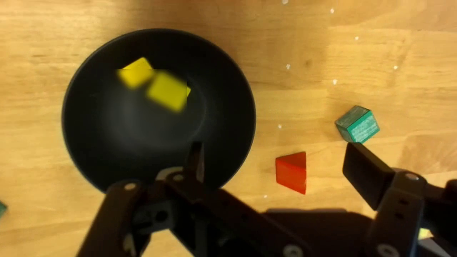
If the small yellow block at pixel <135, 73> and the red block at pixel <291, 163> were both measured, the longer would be the red block.
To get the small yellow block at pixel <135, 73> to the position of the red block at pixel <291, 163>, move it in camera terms 17.8 centimetres right, 10.3 centimetres down and 8.8 centimetres forward.
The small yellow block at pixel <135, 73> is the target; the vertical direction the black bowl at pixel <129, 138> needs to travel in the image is up.
